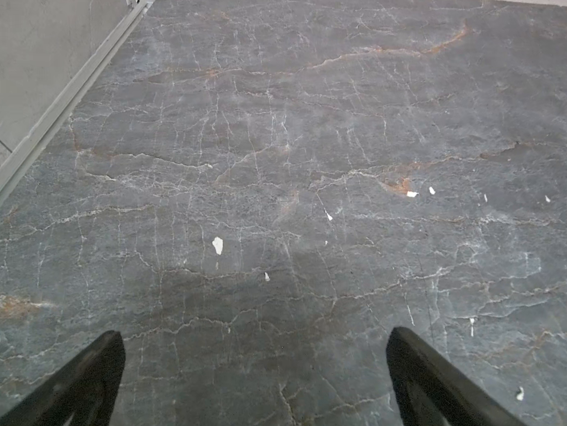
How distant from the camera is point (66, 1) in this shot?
0.259 meters

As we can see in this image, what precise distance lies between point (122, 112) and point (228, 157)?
0.099m

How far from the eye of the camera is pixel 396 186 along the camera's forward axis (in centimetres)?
18.4

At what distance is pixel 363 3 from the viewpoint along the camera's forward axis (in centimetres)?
30.1

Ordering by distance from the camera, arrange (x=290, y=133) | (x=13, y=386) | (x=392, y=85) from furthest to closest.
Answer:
(x=392, y=85) > (x=290, y=133) > (x=13, y=386)

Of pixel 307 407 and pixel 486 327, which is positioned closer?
pixel 307 407

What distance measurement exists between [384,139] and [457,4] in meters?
0.220

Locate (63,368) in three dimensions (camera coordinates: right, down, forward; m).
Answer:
(-0.060, 0.040, 0.070)

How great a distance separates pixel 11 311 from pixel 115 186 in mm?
82

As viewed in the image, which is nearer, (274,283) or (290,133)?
(274,283)

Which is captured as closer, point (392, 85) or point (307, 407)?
point (307, 407)

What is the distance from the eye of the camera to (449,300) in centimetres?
15.3

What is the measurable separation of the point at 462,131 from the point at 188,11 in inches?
11.34

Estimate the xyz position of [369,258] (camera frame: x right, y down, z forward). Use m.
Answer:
(0.047, 0.023, 0.161)

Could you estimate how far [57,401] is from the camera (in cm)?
6.3

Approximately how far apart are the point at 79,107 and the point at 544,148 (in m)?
0.351

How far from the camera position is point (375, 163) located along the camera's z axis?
7.59 inches

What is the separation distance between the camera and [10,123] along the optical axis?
225 millimetres

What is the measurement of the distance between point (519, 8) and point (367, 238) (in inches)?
12.78

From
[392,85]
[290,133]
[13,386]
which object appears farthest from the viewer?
[392,85]

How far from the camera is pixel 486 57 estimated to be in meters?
0.259

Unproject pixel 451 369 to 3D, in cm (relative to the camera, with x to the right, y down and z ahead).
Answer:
(4.4, 3.9, 8.0)

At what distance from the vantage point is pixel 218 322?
0.138 m
